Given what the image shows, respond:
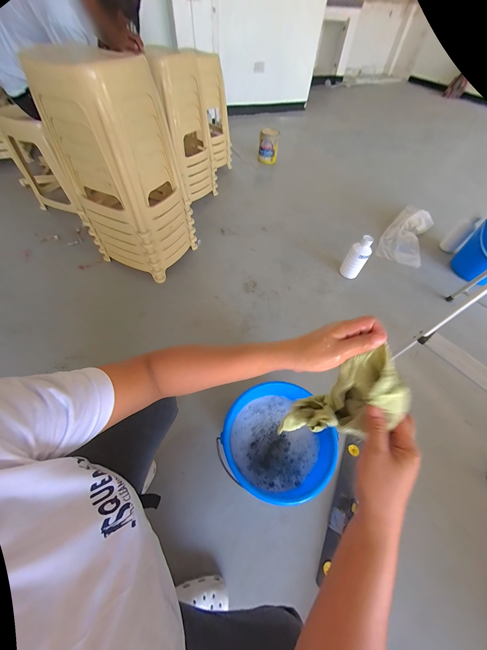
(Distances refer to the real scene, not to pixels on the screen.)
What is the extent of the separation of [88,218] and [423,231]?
6.311 ft

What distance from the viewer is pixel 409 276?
1.275 meters

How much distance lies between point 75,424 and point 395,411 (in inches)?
13.07

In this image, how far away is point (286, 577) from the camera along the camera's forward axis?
0.566m

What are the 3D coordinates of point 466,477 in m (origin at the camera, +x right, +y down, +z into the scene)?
(0.762, 0.520, 0.772)

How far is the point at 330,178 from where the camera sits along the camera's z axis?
189.9cm

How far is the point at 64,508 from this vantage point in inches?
7.49

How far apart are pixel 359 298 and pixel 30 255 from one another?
170.0 centimetres

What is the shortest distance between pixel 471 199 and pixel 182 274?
2.116 metres

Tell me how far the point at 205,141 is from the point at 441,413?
183.9 cm

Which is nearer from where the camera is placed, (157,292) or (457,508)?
(457,508)

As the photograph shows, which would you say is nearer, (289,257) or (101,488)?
(101,488)

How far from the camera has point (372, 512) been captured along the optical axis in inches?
9.18

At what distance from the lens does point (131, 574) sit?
0.214 metres

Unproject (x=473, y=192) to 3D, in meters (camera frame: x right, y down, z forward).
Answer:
(1.645, -0.944, 1.616)

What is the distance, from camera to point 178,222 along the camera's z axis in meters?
1.057

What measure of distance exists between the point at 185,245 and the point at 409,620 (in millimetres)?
1487

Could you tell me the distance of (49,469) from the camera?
0.186 m

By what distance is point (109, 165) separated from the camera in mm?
765

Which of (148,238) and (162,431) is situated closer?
(162,431)

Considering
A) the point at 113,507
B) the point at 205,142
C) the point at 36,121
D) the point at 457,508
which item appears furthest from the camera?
the point at 205,142

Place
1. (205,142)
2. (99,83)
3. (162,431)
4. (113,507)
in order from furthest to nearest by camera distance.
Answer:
(205,142)
(99,83)
(162,431)
(113,507)

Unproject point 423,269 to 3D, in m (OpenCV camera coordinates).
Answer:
(1.027, -0.315, 1.287)
